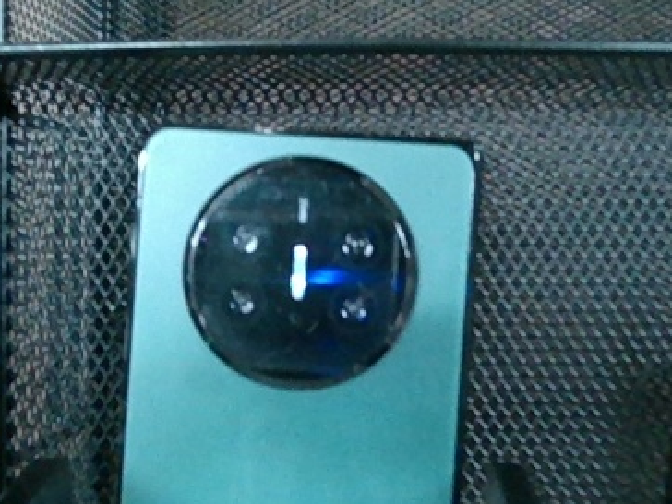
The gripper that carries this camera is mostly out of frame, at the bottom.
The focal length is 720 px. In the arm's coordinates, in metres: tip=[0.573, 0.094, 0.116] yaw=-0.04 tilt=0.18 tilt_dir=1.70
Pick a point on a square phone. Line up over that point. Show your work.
Square phone: pixel (303, 259)
Going straight down, the gripper lands at: (284, 480)
Gap right in the picture ≈ 0.006 m
Gap up in the picture ≈ 0.051 m
Picture right, in the arm's axes = (cos(yaw), sin(yaw)) = (cos(-0.04), sin(-0.04)) = (0.999, -0.040)
Picture up, in the arm's axes = (-sin(yaw), cos(yaw)) = (0.040, 0.999)
Move = gap right × picture right + gap up × picture up = 0.006 × (0.999, -0.040) + 0.051 × (0.040, 0.999) = (0.008, 0.051) m
Target = tip + move = (0.573, 0.094) + (0.008, 0.051) = (0.581, 0.145) m
Length of the move = √(0.008² + 0.051²) = 0.052 m
Lined up already (within 0.02 m)? 0.052 ≥ 0.02, so no
